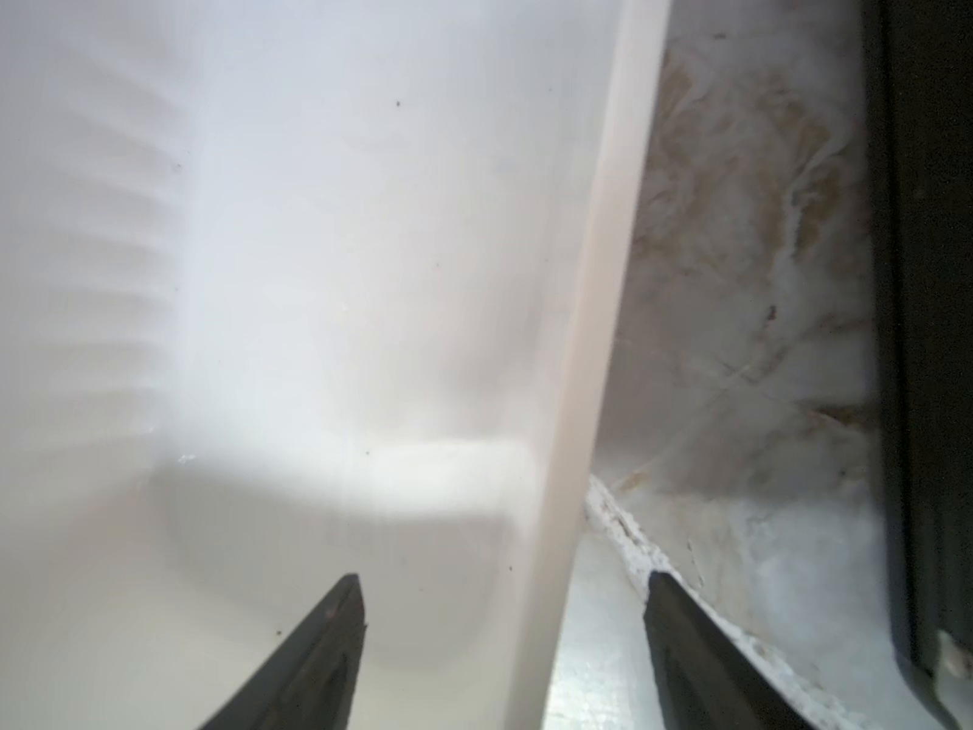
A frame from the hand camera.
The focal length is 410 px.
wrist cam: the white box at pixel <279, 252> above or below the jaws' center line, how far
(in inches)
Answer: up: 2.3
Estimate depth: the white box at pixel <279, 252>. (in inches) Just the number.
Answer: 5.2
Q: lateral offset of the white box at pixel <279, 252> from the end effector's fingertips. (in inches)
Answer: left: 3.0
